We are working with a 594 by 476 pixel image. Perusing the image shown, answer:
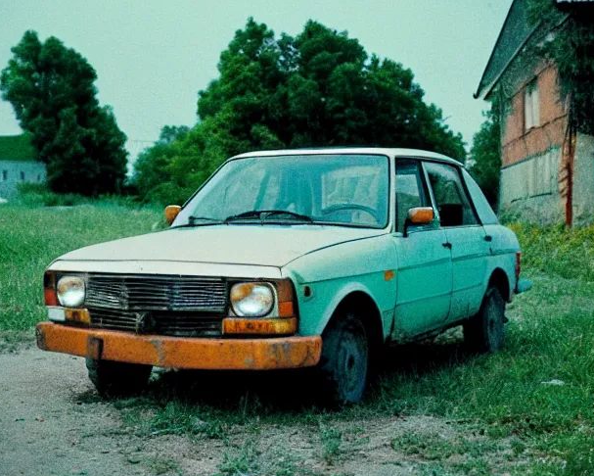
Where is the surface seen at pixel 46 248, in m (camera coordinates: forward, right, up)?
(16.91, -5.00, -0.20)

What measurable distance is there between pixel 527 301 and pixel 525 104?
448 inches

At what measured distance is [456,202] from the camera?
704 centimetres

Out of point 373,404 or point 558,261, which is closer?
point 373,404

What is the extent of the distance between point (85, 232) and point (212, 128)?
23247 millimetres

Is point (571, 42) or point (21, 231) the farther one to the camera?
point (21, 231)

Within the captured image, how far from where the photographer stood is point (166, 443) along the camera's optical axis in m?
4.59

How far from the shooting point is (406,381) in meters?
6.04

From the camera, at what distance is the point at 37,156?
59516 millimetres

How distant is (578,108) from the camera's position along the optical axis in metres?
17.1

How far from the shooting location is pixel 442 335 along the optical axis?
8577 mm

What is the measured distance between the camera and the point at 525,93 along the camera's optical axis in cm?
2110

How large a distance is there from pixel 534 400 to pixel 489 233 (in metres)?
2.28

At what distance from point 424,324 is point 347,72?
35747 millimetres

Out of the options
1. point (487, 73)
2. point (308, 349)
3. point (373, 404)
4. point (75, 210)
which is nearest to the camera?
point (308, 349)

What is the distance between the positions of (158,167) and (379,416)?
73107mm

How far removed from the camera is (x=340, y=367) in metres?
5.05

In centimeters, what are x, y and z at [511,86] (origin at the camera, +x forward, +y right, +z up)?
(2241, 565, 399)

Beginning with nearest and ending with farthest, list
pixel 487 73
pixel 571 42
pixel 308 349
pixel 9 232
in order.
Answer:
pixel 308 349 → pixel 571 42 → pixel 9 232 → pixel 487 73

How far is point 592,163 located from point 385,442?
14.0m

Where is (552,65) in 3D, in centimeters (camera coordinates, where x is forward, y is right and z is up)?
(1832, 551, 372)

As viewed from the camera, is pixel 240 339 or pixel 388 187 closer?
pixel 240 339

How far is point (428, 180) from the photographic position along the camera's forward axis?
6.48m
